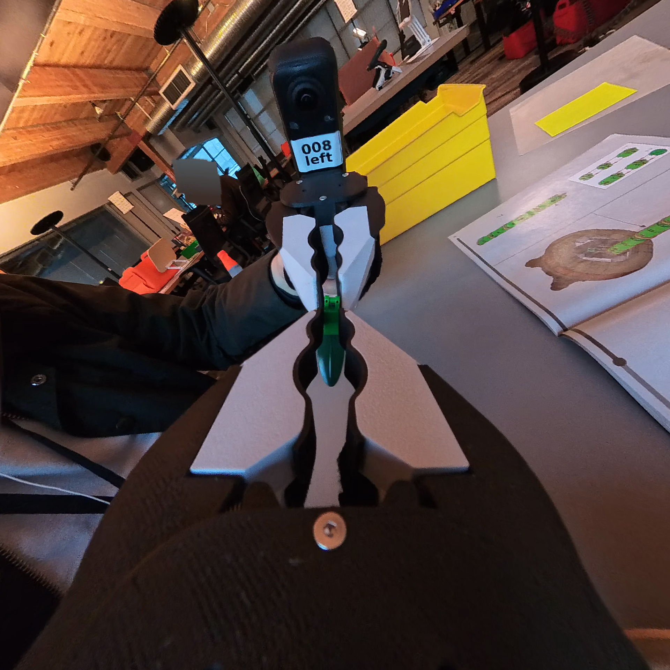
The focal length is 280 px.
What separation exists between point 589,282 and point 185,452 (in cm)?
25.2

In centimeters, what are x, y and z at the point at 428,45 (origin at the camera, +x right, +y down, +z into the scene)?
(49.8, -154.4, 150.0)

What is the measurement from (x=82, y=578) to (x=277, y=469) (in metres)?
0.036

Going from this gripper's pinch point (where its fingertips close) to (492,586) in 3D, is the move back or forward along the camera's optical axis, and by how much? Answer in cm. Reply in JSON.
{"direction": "back", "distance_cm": 11.0}

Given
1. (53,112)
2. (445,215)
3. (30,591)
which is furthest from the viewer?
(53,112)

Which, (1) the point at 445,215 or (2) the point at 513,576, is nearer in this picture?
(2) the point at 513,576

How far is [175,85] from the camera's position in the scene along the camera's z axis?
4995mm

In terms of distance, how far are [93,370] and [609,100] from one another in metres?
0.686

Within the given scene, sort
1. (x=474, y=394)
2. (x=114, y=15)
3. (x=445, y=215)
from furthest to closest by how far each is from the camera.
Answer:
(x=114, y=15) → (x=445, y=215) → (x=474, y=394)

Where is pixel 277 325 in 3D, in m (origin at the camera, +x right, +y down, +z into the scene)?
(-0.080, -0.014, 0.395)

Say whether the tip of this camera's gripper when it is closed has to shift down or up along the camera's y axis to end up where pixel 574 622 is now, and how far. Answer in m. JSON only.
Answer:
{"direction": "down", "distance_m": 0.057}

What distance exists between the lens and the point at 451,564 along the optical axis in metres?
0.046

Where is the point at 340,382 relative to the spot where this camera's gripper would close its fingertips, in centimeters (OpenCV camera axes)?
(0.7, 6.1, 12.9)

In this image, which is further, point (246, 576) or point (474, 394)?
point (474, 394)

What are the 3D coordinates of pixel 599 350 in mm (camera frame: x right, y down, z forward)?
(144, 9, 152)

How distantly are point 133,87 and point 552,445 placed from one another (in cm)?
720.6

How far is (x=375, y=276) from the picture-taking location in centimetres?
27.3

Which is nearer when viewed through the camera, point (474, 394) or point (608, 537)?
point (608, 537)

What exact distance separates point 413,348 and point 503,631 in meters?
0.221

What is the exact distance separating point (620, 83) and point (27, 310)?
73.8 cm

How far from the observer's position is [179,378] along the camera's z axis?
0.394 meters

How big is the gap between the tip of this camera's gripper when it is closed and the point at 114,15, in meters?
5.873

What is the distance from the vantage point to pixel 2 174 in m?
4.261

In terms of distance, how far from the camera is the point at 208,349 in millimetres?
434

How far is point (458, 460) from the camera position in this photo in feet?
0.216

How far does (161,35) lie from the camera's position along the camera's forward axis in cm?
201.7

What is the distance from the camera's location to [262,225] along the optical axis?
3413mm
